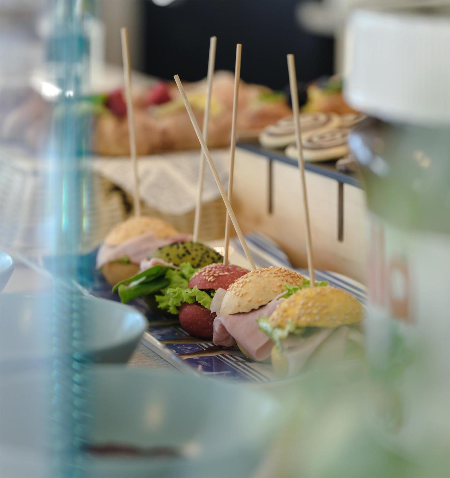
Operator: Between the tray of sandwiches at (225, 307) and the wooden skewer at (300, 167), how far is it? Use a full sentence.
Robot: The distance separating the wooden skewer at (300, 167) and the tray of sandwiches at (225, 307) is roughly 109 mm.
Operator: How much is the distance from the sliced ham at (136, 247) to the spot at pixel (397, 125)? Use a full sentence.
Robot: As the crow flies, the sliced ham at (136, 247) to the spot at pixel (397, 125) is 426 mm.
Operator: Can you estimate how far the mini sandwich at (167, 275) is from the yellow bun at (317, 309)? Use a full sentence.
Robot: distance from the yellow bun at (317, 309) to the mini sandwich at (167, 275) is roughly 187 mm
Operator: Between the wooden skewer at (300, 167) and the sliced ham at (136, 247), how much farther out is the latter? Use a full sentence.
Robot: The depth of the sliced ham at (136, 247) exceeds that of the wooden skewer at (300, 167) by 135 mm.
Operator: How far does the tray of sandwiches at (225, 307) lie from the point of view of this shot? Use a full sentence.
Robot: The distance between the lens and the tray of sandwiches at (225, 307) is 679 mm.
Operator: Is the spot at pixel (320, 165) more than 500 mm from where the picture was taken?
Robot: Yes
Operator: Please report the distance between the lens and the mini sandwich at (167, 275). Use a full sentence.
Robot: The depth at the mini sandwich at (167, 275) is 772 mm.
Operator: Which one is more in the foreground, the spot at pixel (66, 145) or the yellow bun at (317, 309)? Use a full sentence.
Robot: Of the spot at pixel (66, 145) and the yellow bun at (317, 309), the one in front from the camera's view is the spot at pixel (66, 145).
